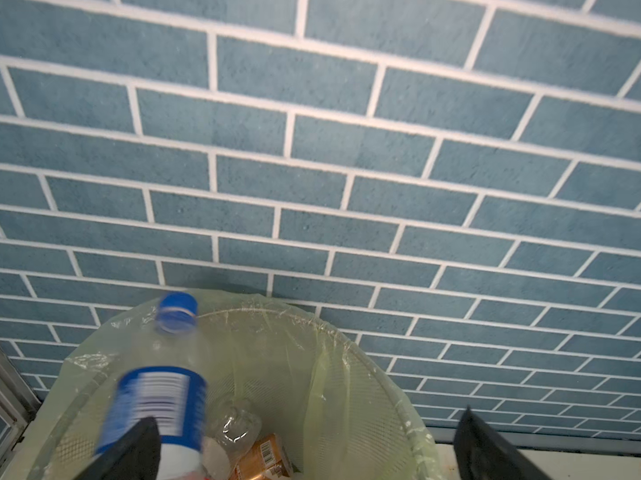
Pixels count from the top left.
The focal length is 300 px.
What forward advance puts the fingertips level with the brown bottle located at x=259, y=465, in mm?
163

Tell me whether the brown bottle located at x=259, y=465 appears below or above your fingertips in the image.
below

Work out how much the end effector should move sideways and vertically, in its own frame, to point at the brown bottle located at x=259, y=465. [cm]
left 5.4 / down 29.7

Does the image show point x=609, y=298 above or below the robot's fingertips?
above

